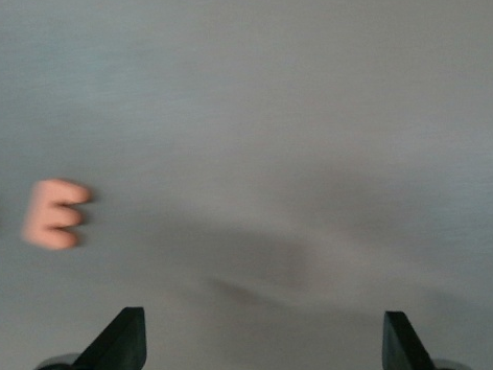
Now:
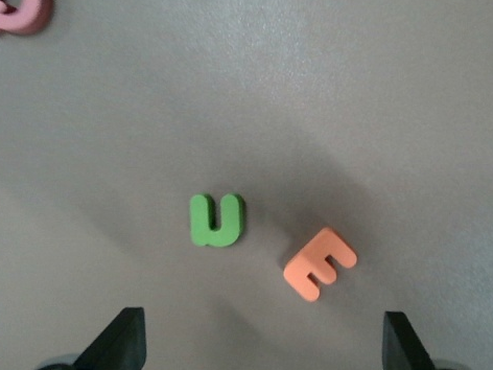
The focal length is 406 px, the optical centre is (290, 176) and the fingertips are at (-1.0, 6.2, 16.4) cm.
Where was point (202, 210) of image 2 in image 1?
out of view
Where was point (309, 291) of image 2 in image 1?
[54, 240]
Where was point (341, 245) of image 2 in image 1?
[61, 186]
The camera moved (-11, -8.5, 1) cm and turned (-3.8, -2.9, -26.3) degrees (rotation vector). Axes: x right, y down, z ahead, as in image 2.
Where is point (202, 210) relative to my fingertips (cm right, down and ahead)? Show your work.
In image 1: out of view, so can't triangulate
Depth by eye ≈ 18.7 cm
Right of the camera = (x - centre x) * depth / focal length = (202 - 290) * 18.7 / 406 = -4.1 cm
Down from the camera = (y - centre y) * depth / focal length = (210 - 176) * 18.7 / 406 = 1.6 cm
From the fingertips = (right, down, depth) - fingertips = (-4.1, 1.6, 18.7) - (-1.0, 6.2, 16.4) = (-3.1, -4.6, 2.3) cm
Would closing now pinch that exact spot? no
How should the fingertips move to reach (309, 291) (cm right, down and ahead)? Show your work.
In image 1: (54, 240)
Lens distortion: small
Corrected for the turn = (54, 240) rotated by (3.8, 2.9, 26.3) degrees = (82, 109)
Shift in x = 82 - 309 = -227 px
Pixels from centre = 82 - 290 = -208 px
Depth = (focal length * move right - pixels from centre * move ahead) / shift = (406 * (-11) - (-208) * 1) / (-227) = (-4466 - (-208)) / (-227) = -4258 / (-227) = 18.8 cm
Right of the camera = (x - centre x) * depth / focal length = (309 - 290) * 18.8 / 406 = 0.9 cm
Down from the camera = (y - centre y) * depth / focal length = (291 - 176) * 18.8 / 406 = 5.3 cm
From the fingertips = (right, down, depth) - fingertips = (0.9, 5.3, 18.8) - (-1.0, 6.2, 16.4) = (1.9, -0.9, 2.4) cm
Would closing now pinch that exact spot? no
